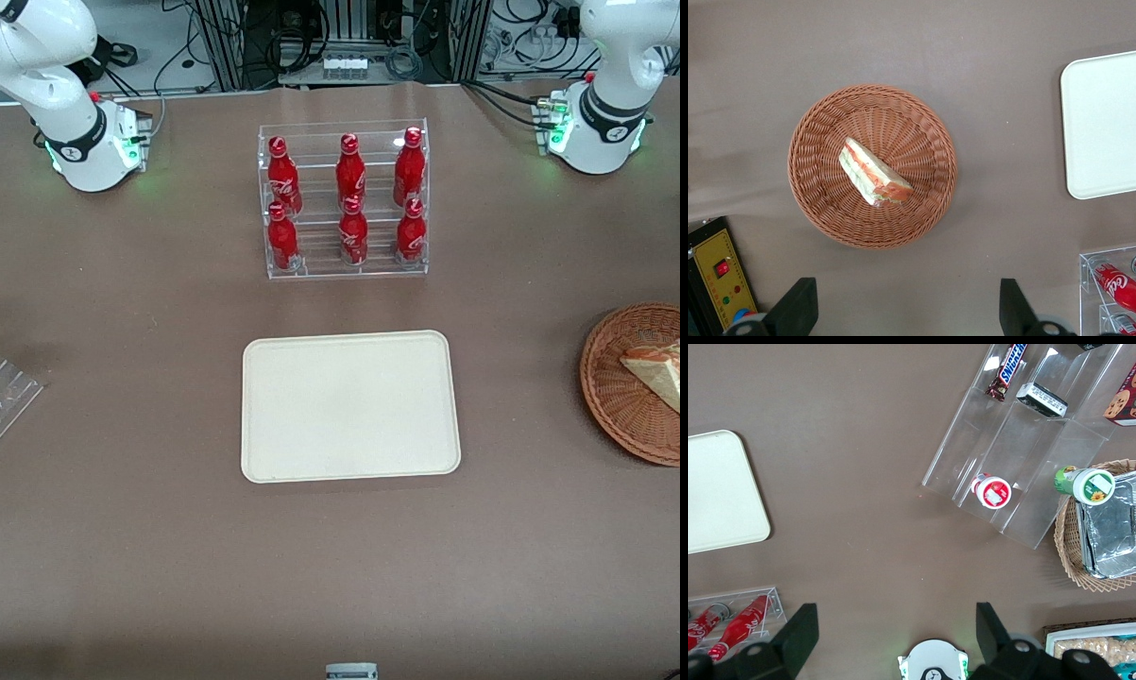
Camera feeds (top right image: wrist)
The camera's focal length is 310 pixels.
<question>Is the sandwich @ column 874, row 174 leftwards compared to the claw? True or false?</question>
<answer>True</answer>
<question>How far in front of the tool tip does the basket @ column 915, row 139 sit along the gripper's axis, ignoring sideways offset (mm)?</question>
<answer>430mm</answer>
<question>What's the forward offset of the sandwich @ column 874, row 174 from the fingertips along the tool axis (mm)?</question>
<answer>335mm</answer>
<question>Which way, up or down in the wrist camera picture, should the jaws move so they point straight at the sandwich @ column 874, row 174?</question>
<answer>Up</answer>
